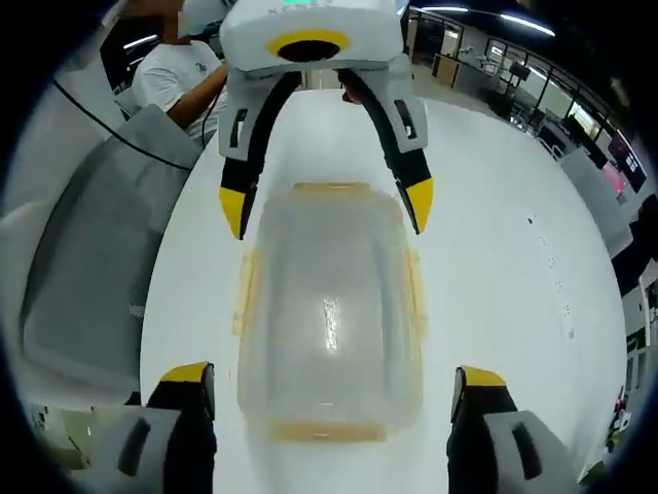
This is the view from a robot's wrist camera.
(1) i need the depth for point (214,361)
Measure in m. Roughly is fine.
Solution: around 0.17 m
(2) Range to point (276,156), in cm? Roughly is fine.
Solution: around 30 cm
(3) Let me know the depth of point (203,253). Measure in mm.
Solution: around 225 mm
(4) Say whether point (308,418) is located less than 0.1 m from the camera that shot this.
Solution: nope
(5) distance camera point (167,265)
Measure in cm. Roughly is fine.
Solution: around 22 cm
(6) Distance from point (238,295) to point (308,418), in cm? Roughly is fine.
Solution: around 14 cm
